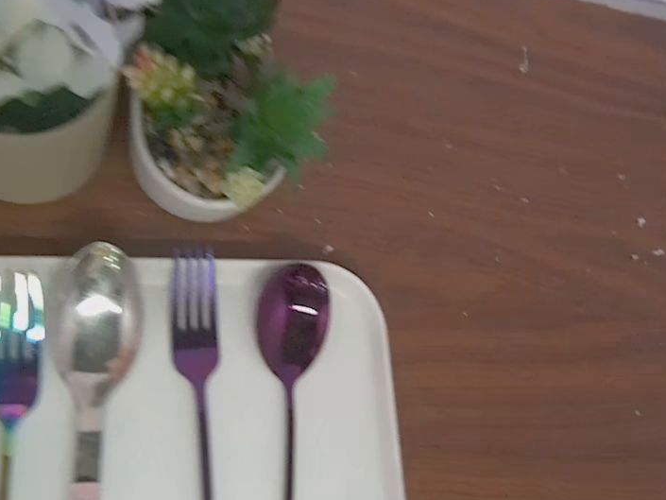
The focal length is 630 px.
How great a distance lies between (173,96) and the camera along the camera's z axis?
26.1 cm

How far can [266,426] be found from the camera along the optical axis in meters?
0.319

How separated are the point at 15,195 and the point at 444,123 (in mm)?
271

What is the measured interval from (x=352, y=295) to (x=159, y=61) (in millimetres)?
162

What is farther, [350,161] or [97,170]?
[350,161]

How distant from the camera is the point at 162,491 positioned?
0.292 meters

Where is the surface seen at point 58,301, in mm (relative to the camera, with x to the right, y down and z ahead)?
(-127, 22, 281)

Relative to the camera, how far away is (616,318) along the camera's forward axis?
0.444 m

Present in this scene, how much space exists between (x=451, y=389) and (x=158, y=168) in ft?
0.665

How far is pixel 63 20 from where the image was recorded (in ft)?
0.600

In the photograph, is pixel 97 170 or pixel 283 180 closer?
pixel 97 170

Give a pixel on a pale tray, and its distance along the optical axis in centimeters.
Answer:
(351, 487), 33.0 centimeters

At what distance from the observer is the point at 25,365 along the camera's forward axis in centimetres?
27.4

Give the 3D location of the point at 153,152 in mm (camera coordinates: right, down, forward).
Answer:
(-82, -41, 278)

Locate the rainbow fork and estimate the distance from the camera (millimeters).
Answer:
[11, 350], 273 millimeters

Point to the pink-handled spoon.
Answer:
(96,328)

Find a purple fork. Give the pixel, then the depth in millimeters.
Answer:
(196, 328), 309 millimeters

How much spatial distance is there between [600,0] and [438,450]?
0.360 m

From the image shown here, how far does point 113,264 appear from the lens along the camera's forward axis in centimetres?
27.9

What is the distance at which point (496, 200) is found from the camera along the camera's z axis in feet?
1.409
